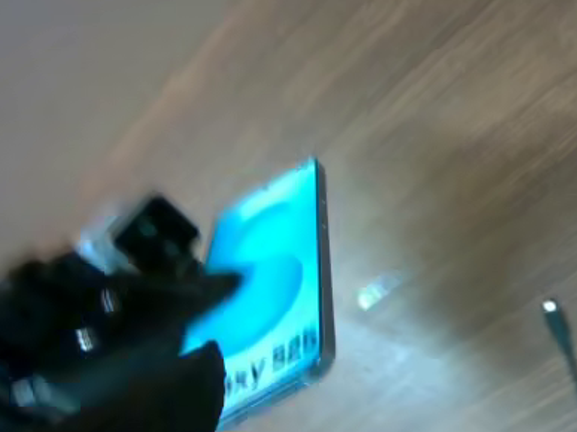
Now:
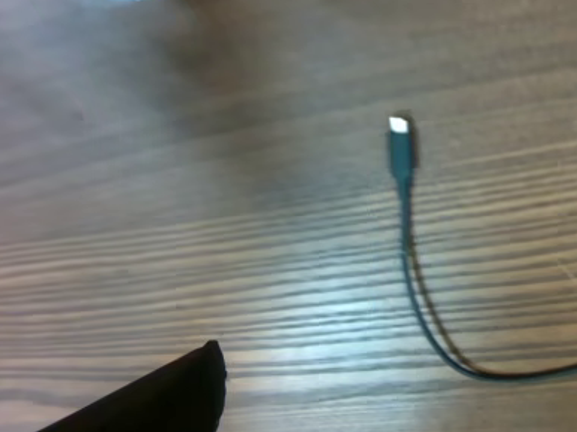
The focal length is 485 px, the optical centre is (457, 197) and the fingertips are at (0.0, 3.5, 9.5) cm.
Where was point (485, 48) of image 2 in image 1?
out of view
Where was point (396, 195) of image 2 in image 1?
[563, 357]
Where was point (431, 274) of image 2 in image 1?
out of view
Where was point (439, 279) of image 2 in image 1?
out of view
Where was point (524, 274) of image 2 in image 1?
out of view
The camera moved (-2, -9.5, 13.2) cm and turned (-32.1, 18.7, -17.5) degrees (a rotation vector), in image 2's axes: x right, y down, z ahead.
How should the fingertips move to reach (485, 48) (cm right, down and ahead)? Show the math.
Same point in image 1: out of view, so can't triangulate
Depth ≈ 22.5 cm
Right of the camera = (x - centre x) · depth / focal length = (485 - 457) · 22.5 / 485 = 1.3 cm
Down from the camera = (y - centre y) · depth / focal length = (48 - 197) · 22.5 / 485 = -6.9 cm
Offset = (right, down, depth) - fingertips = (1.3, -6.9, 22.5) - (0.0, 3.5, 9.5) = (1.3, -10.4, 13.0) cm
Between the fingers? no
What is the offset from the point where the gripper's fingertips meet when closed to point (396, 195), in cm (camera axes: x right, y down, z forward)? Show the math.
Same point in image 1: (563, 357)
Lens distortion: small
Without the rotation = (563, 357) rotated by (32.1, -18.7, 17.5) degrees = (391, 78)
Parallax in y = 78 - 195 = -117 px
Pixels from centre = 78 - 197 = -119 px
Depth = (focal length · move down - pixels from centre · move ahead) / parallax = (485 · (-9.5) - (-119) · 13.2) / (-117) = (-4607.5 - (-1570.8)) / (-117) = -3036.7 / (-117) = 26.0 cm
Right of the camera = (x - centre x) · depth / focal length = (396 - 457) · 26.0 / 485 = -3.3 cm
Down from the camera = (y - centre y) · depth / focal length = (195 - 197) · 26.0 / 485 = -0.1 cm
Offset = (right, down, depth) - fingertips = (-3.3, -0.1, 26.0) - (0.0, 3.5, 9.5) = (-3.3, -3.6, 16.5) cm
Between the fingers? no
